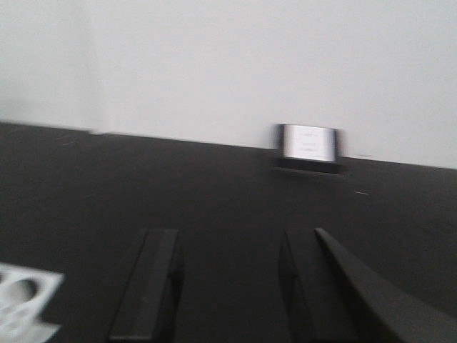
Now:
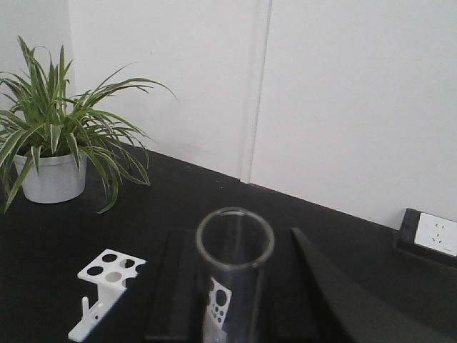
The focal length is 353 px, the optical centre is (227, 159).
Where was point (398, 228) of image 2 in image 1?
[268, 146]
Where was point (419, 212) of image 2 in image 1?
[286, 125]
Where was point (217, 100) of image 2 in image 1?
[32, 33]
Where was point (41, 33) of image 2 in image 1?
out of view
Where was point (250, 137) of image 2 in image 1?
[89, 76]
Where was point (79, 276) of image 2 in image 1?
out of view
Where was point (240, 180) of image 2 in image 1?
[91, 132]
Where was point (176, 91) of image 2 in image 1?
out of view
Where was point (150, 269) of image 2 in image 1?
on the gripper
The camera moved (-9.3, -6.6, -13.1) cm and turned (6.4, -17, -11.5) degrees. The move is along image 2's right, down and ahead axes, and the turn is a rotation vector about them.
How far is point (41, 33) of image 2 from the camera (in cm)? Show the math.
In image 1: out of view, so can't triangulate
Estimated depth ≈ 114.0 cm
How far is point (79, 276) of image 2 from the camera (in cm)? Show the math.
In image 1: out of view, so can't triangulate
Estimated depth ≈ 51.8 cm
